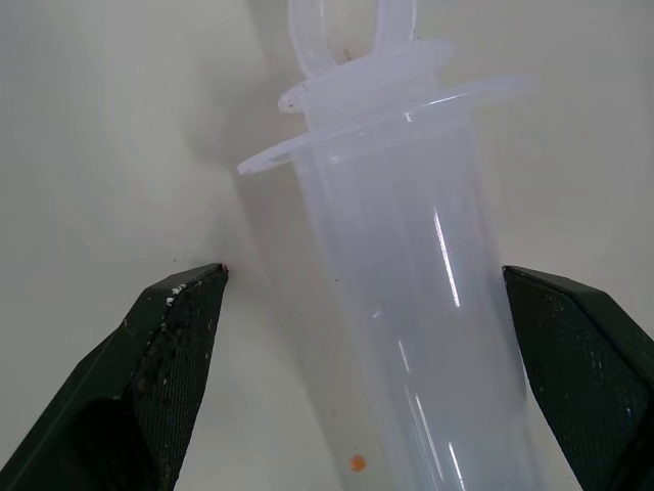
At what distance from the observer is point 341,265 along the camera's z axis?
82mm

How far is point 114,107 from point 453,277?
8.6 cm

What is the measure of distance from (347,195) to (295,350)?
47mm

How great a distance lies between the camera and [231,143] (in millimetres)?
99

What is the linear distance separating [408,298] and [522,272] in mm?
25

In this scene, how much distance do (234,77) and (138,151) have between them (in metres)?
0.029

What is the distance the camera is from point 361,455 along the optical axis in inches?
4.41

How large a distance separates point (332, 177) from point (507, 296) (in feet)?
0.156

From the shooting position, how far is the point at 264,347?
10.3 cm

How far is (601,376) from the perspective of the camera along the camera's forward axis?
0.208 feet

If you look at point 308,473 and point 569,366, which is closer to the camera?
point 569,366

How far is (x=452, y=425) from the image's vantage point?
0.275ft

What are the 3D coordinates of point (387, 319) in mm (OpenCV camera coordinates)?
(12, 15, 83)

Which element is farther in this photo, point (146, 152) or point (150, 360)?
point (146, 152)

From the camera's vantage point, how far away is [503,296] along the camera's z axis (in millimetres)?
87

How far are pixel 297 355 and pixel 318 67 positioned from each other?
0.226 ft

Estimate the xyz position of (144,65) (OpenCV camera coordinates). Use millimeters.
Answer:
(-43, -43, 93)

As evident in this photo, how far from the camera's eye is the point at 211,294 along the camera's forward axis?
8.4 centimetres

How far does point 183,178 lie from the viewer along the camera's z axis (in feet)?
0.323

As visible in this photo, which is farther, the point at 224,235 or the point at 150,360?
the point at 224,235

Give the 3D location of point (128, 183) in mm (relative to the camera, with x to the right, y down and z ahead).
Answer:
(-48, -16, 97)
